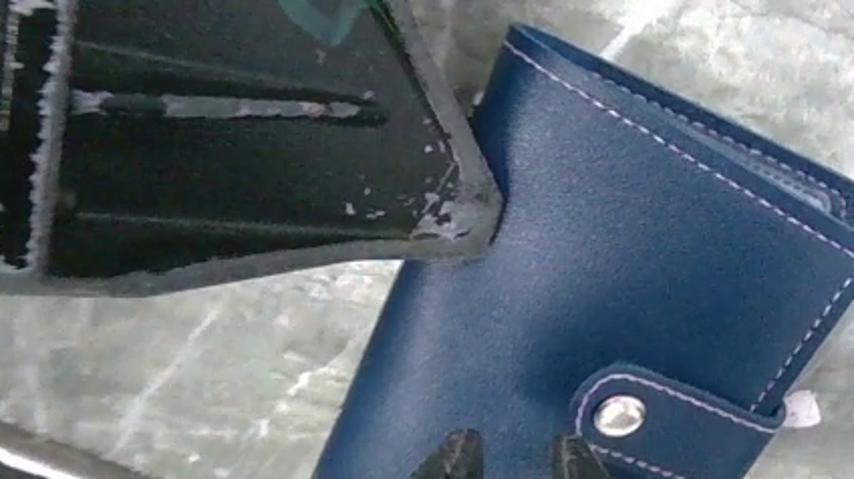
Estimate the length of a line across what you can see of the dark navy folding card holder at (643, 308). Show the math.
True size ≈ 7.7 cm
Edge pixels: (406, 263), (768, 439)
Size in the image = sqrt((768 - 406)^2 + (439 - 263)^2) = 403 px
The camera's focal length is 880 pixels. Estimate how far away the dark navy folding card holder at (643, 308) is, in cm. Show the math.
Distance from the camera = focal length * true size / size in the image = 880 * 7.7 / 403 = 16.8 cm
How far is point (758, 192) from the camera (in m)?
0.151
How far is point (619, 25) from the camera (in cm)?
16.1
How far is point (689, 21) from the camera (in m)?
0.159
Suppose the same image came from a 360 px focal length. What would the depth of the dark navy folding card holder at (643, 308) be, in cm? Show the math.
Distance from the camera = focal length * true size / size in the image = 360 * 7.7 / 403 = 6.9 cm
